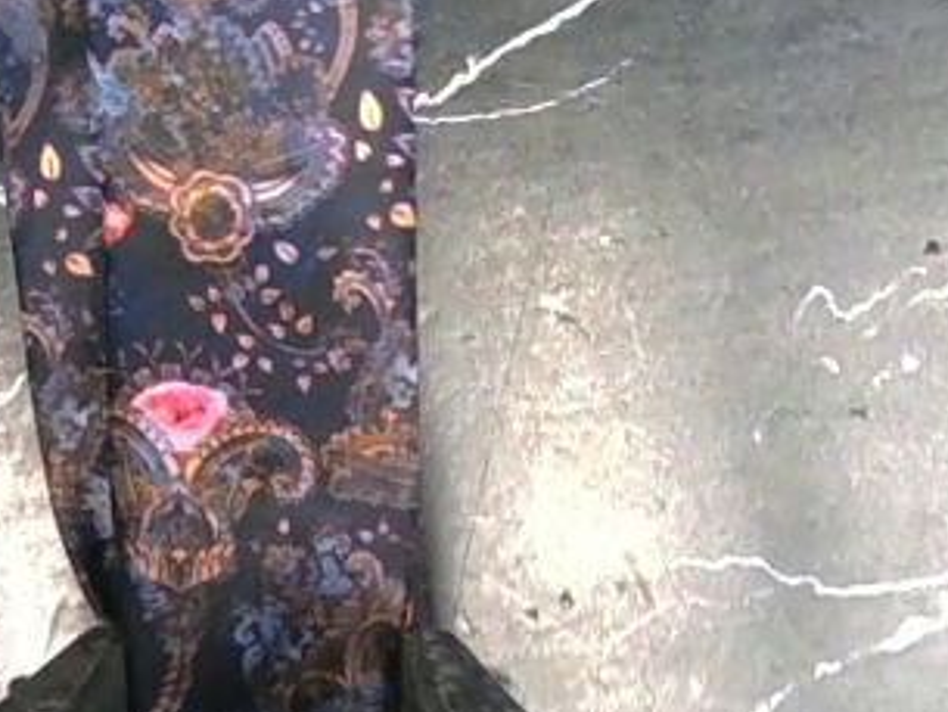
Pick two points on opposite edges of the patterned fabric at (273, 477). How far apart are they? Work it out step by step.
True span ≈ 4.2 cm
Edge pixels: (52, 494), (418, 466)
Span in pixels = √((418 - 52)² + (494 - 466)²) = 367 px
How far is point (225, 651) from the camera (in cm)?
15.0
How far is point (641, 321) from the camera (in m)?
0.154
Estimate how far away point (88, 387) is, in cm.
15.1
